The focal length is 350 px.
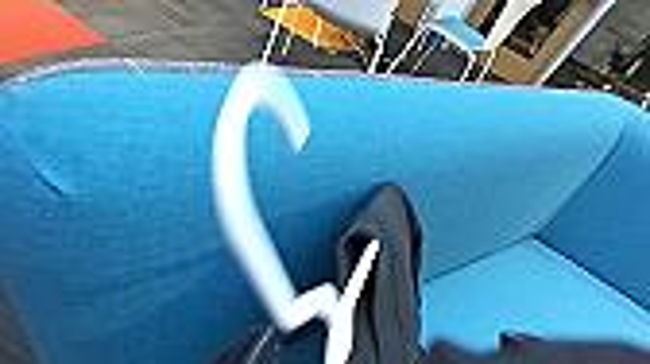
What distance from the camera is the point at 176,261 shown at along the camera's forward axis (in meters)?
0.259

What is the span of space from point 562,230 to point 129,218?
0.928 m

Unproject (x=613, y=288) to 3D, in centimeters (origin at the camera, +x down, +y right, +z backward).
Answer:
(22.7, 68.8, -80.9)

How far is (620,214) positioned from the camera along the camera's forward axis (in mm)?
759

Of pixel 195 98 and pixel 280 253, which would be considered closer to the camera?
pixel 195 98

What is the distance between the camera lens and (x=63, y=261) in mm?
221

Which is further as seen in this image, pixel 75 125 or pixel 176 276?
pixel 176 276

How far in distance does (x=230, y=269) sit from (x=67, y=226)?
0.124m

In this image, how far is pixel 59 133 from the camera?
19.2 cm

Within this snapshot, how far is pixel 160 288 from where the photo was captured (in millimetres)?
267

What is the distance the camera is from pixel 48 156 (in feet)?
0.631

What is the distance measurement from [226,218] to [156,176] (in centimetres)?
6.3

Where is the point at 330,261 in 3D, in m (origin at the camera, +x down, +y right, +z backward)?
(0.075, 0.011, -0.376)

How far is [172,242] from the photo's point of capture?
0.808 feet

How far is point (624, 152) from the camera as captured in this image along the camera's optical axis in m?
0.719

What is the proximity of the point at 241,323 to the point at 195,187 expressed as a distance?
0.185 meters
